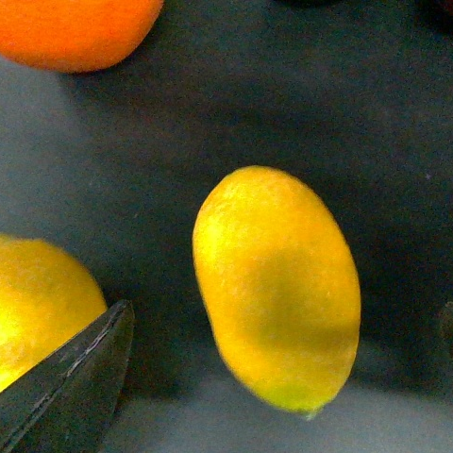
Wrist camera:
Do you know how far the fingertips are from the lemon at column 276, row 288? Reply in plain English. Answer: Measured at the fingertips, my distance to the lemon at column 276, row 288 is 1.3 cm.
